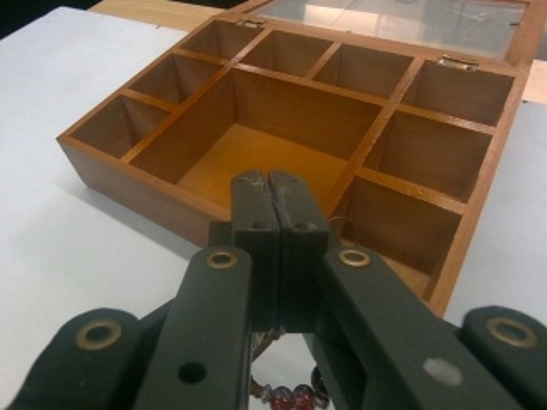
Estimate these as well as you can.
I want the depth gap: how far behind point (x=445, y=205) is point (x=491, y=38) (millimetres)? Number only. 133
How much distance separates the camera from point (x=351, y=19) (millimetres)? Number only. 379
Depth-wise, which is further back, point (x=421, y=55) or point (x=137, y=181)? point (x=421, y=55)
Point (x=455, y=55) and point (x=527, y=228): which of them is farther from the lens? point (x=455, y=55)
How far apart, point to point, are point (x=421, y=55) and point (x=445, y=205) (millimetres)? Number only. 141
